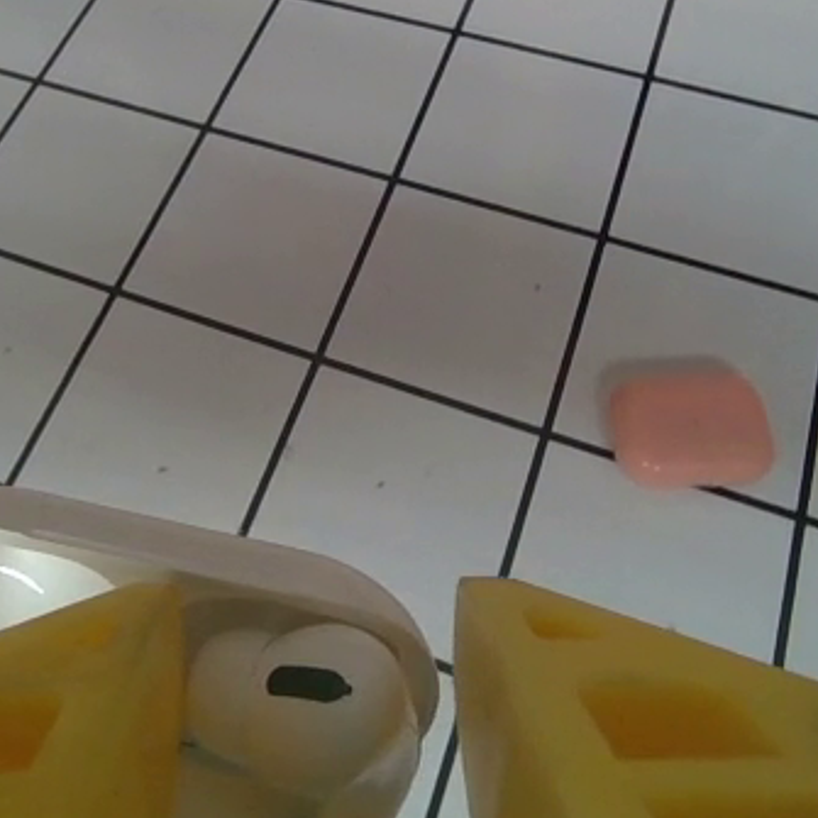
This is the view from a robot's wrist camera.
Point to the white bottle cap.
I can't see the white bottle cap here.
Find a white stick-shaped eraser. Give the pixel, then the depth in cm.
I can't see the white stick-shaped eraser here.
